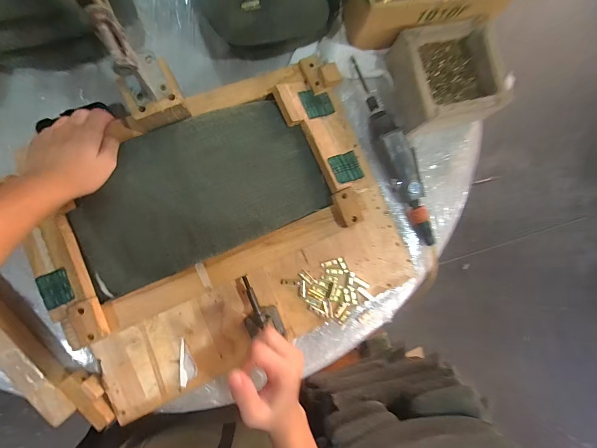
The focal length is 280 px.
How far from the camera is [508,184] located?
5.137 feet

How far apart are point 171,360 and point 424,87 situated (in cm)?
61.5

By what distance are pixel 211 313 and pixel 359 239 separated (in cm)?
28.1

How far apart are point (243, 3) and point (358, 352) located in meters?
1.209

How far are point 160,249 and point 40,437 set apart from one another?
1.407 meters

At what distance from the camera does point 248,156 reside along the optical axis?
0.433m

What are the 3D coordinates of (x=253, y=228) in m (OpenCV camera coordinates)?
(-0.069, 0.007, 0.432)

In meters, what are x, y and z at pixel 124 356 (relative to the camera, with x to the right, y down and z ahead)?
(-0.272, 0.207, 0.445)

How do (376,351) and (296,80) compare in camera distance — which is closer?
(296,80)

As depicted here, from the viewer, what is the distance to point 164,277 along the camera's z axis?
0.419 m

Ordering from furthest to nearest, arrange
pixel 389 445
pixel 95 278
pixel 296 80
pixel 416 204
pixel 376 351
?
pixel 376 351 → pixel 389 445 → pixel 416 204 → pixel 296 80 → pixel 95 278

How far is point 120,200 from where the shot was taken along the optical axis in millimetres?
408

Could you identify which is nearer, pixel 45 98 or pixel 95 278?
pixel 95 278

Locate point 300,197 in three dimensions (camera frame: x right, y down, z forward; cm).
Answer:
(0.3, -4.3, 45.2)

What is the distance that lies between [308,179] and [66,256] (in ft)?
1.193

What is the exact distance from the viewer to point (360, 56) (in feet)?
1.700

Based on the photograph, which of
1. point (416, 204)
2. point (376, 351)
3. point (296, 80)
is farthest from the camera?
point (376, 351)

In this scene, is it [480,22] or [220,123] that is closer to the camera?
[220,123]

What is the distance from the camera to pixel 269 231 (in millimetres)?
440

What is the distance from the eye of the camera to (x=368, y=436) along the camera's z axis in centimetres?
71.9

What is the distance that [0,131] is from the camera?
46.2 centimetres

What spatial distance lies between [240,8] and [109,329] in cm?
51.1

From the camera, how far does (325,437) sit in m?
0.773
